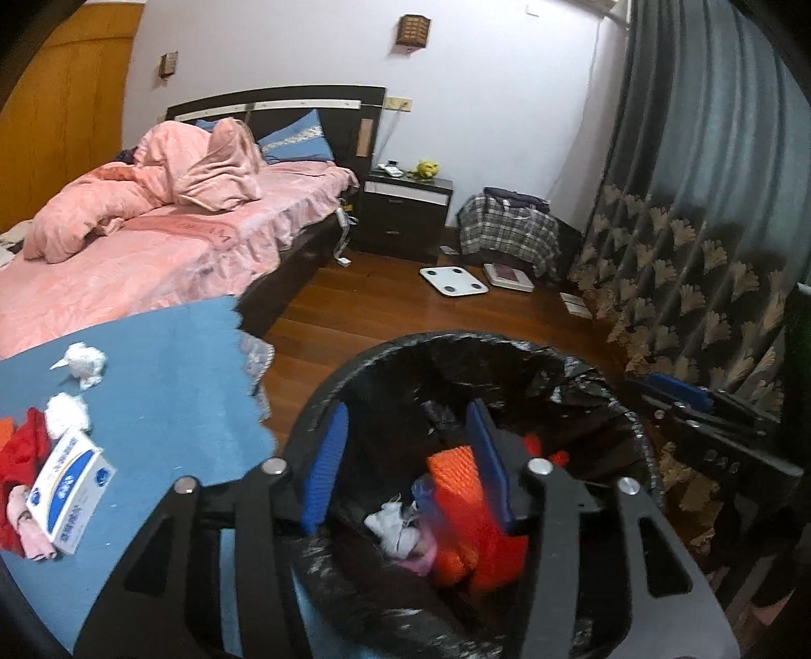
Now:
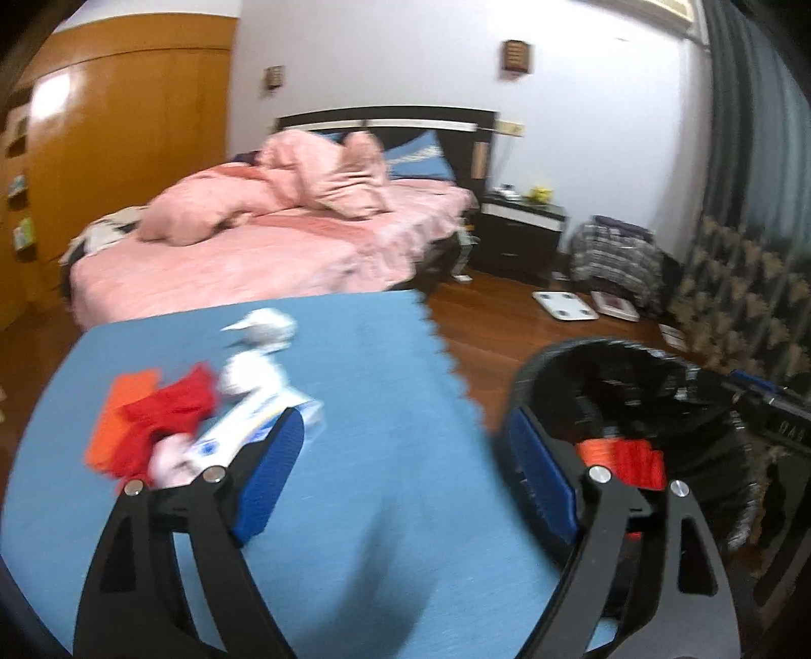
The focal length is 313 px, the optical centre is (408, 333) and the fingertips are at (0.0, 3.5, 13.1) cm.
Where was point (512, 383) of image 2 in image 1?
[305, 409]
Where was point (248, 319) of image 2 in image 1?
[66, 356]
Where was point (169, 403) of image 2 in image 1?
[13, 454]
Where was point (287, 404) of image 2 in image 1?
[81, 450]
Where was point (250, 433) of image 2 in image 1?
[56, 483]
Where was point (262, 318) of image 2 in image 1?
[75, 354]
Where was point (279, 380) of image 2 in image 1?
[80, 424]
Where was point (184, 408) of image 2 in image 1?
[22, 458]
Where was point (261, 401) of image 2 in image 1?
[64, 449]
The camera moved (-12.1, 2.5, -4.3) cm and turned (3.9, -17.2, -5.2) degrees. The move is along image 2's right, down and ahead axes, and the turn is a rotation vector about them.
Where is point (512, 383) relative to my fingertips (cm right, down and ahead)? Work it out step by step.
Match in image 1: (305, 409)
Lens distortion: too large to triangulate
Depth by eye ≈ 29.7 cm
Right of the camera ≈ 10.4 cm
Down from the camera ≈ 5.0 cm
Offset = (right, down, depth) - fingertips = (10.4, 5.0, 29.7) - (0.0, 3.5, 13.1) = (10.4, 1.5, 16.6) cm
Between the fingers? no
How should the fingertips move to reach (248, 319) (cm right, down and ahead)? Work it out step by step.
Match in image 1: (66, 356)
Lens distortion: too large to triangulate
Depth by eye ≈ 31.4 cm
Right of the camera ≈ -17.7 cm
Down from the camera ≈ -1.6 cm
Offset = (right, down, depth) - fingertips = (-17.7, -1.6, 31.4) - (0.0, 3.5, 13.1) = (-17.7, -5.1, 18.3) cm
Between the fingers? no
